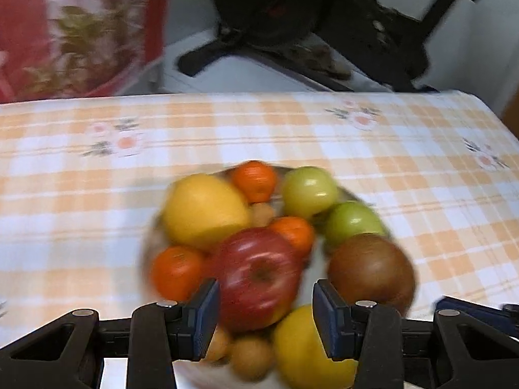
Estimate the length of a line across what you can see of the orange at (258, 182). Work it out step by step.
Physical span ≈ 3.5 cm
Edges: (242, 164), (271, 196)
Span in pixels = √((271 − 242)² + (196 − 164)²) = 43 px
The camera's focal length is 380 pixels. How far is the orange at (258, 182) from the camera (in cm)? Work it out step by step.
Depth = focal length × physical span / span in pixels = 380 × 3.5 / 43 = 30.9 cm
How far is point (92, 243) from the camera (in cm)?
27.9
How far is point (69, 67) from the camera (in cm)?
69.2
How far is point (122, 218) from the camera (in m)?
0.300
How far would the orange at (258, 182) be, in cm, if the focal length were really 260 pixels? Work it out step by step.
Depth = focal length × physical span / span in pixels = 260 × 3.5 / 43 = 21.2 cm
